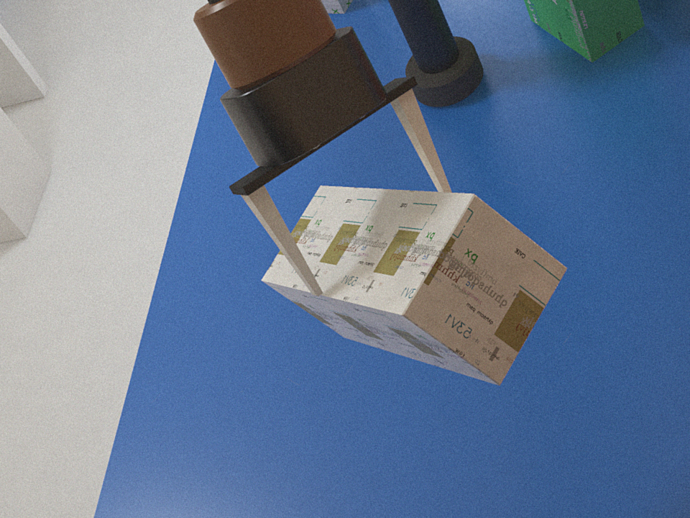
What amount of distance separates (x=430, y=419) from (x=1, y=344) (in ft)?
5.746

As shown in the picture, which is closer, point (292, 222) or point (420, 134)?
point (420, 134)

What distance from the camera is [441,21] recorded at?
1.235 metres

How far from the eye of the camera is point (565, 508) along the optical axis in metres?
0.936

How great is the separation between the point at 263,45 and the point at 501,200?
0.518 meters

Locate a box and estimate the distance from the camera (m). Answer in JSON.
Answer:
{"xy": [420, 276], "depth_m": 0.666}

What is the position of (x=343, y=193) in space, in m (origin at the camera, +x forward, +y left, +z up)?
(0.816, 0.001, 0.043)

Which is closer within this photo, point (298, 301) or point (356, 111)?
point (356, 111)

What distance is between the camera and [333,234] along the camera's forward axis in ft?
2.590

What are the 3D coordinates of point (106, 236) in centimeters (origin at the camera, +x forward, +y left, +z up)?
(270.0, 51.8, 4.9)

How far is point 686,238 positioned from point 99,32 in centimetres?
246.9

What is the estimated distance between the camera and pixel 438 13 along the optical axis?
1.229 meters

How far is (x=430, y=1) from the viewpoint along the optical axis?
3.981 feet

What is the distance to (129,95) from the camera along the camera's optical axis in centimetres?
302.1

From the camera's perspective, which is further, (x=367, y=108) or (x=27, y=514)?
(x=27, y=514)

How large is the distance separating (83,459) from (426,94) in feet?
4.219

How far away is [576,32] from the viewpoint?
48.32 inches

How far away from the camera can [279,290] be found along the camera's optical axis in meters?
0.837
